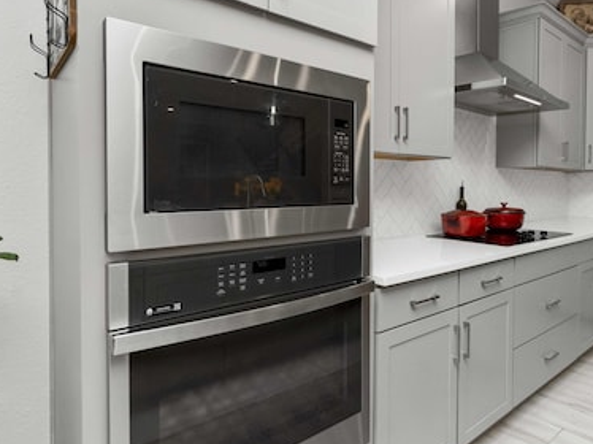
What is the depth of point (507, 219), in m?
2.539
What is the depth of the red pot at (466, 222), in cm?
249.8
